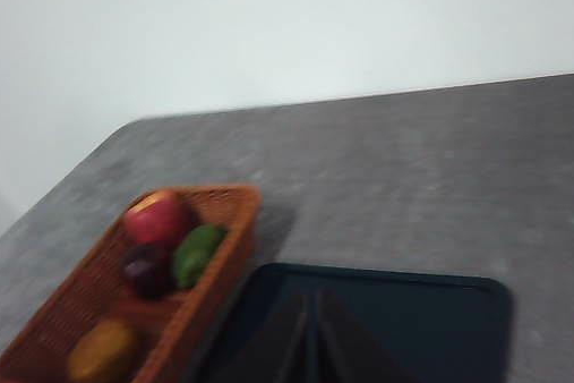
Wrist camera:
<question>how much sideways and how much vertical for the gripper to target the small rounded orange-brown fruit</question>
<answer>Left by 192 mm and down by 248 mm</answer>
